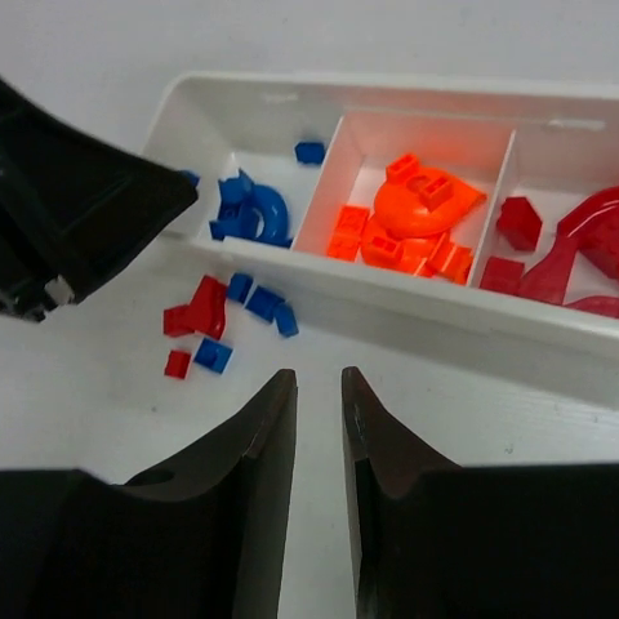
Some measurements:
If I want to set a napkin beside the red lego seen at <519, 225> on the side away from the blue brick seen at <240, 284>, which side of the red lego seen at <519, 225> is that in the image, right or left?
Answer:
right
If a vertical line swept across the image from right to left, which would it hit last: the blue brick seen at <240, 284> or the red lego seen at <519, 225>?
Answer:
the blue brick
